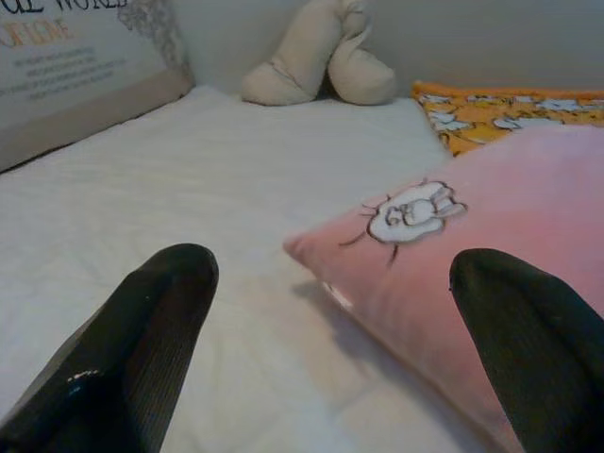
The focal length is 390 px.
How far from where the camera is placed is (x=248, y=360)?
31.8 cm

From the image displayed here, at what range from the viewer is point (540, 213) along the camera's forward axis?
0.26 meters

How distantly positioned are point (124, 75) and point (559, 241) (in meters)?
1.10

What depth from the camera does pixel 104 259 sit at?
0.45 m

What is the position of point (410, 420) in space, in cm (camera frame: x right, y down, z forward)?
(7.4, 13.9, 27.5)

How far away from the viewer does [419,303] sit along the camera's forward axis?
9.55 inches

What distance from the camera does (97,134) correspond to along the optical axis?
883 mm

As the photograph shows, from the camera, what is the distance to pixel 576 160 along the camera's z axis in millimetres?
304

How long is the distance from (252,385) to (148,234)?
0.942ft

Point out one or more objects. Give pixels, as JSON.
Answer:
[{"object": "white bed", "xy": [189, 188]}, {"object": "soft pink pillow", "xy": [491, 244]}]

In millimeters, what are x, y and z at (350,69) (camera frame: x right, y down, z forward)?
(126, -450, 1093)

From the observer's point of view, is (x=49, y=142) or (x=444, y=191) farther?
(x=49, y=142)

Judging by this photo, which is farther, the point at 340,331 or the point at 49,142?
the point at 49,142

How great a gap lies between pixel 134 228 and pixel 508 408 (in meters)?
0.52

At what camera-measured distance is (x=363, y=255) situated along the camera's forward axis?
0.28 meters

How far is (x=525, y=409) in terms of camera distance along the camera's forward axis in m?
0.07

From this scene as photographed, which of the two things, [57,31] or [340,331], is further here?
[57,31]

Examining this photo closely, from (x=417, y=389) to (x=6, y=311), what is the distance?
15.18 inches
